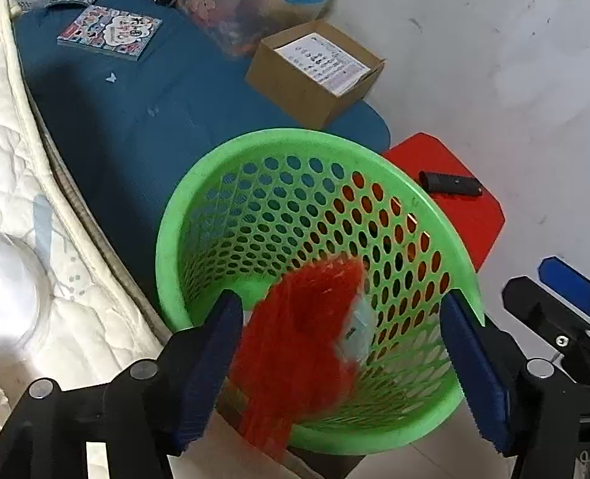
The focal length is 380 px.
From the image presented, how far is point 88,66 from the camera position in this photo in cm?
61.7

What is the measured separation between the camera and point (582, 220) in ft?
2.211

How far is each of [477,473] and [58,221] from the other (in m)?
1.074

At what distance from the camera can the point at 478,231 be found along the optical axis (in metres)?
0.646

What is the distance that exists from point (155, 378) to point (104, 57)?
784mm

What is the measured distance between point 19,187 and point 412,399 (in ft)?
1.009

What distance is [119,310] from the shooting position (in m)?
0.166

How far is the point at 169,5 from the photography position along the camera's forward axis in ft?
2.592

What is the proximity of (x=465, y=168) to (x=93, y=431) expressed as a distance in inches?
31.86

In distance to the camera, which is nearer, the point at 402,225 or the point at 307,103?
the point at 402,225

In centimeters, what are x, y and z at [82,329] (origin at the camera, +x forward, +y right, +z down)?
(15.4, -10.1, 4.4)

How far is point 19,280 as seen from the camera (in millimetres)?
150

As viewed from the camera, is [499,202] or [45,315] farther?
[499,202]

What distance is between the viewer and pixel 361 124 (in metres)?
0.829

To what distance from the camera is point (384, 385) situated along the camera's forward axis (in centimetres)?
33.7

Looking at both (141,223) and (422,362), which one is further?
(141,223)

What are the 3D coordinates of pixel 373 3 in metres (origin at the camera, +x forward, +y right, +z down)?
(0.758, 0.177, -0.561)
